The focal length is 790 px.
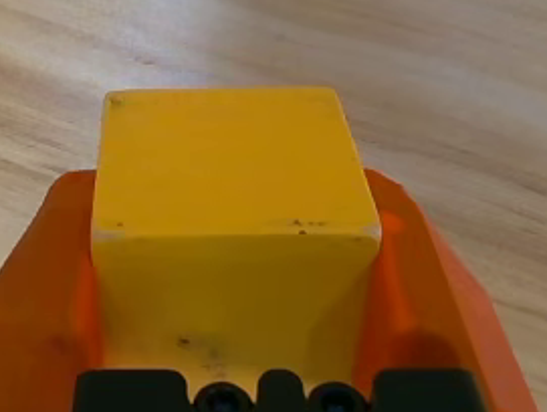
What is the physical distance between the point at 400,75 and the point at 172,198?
0.119 meters

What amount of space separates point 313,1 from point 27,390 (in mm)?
150

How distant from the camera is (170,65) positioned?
0.225 metres

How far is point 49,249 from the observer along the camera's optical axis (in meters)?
0.118

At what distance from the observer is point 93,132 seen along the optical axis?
0.233 m

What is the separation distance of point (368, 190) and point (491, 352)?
0.104 feet

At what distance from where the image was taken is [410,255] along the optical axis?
0.392 feet

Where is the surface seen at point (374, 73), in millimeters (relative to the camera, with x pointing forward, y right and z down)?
(223, 28, -37)

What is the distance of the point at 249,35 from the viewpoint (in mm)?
220

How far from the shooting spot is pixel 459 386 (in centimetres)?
8.5

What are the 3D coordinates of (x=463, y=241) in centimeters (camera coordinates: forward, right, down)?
(24.0, 5.5, 1.0)

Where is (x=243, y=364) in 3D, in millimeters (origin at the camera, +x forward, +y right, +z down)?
(134, -5, 26)

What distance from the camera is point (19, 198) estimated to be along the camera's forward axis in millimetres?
242

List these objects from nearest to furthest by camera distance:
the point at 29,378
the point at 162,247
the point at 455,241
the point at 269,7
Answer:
the point at 29,378 < the point at 162,247 < the point at 269,7 < the point at 455,241

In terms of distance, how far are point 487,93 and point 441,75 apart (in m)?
0.014

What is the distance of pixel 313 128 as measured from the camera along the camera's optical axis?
0.443 ft

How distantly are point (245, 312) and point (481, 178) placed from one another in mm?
126

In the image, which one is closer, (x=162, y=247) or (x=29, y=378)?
(x=29, y=378)

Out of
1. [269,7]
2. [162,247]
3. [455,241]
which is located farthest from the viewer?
[455,241]

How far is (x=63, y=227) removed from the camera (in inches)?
4.85

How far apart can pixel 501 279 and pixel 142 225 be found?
15.4 cm

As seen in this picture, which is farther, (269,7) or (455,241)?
(455,241)
